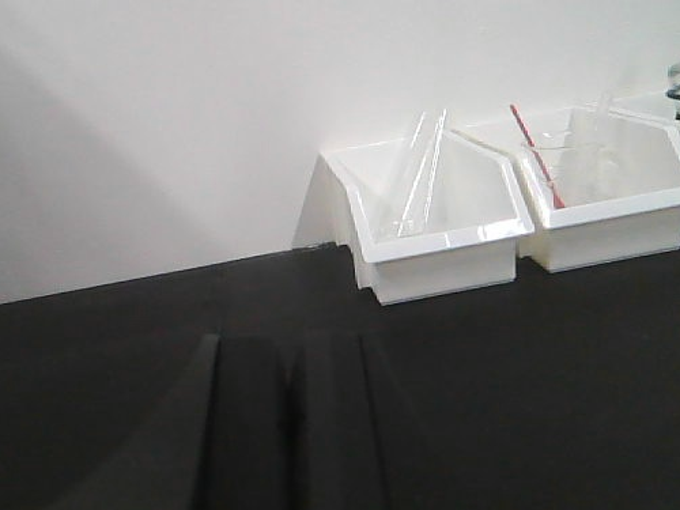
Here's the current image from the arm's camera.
- The spot at pixel (626, 294) and the spot at pixel (269, 386): which one is nearer to the camera?
- The spot at pixel (269, 386)
- which is deeper the spot at pixel (543, 332) or the spot at pixel (465, 463)
- The spot at pixel (543, 332)
- How far back from the lens is the spot at pixel (605, 325)?
- 54.2 centimetres
- Say which is more distant from the camera: the spot at pixel (490, 235) or the spot at pixel (189, 276).
- The spot at pixel (189, 276)
- Give me the direct distance from the spot at pixel (543, 332) to the spot at pixel (490, 235).
- 9.6 centimetres
- How far is the spot at pixel (605, 325) located from the spot at pixel (465, 463)?
- 19.2 centimetres
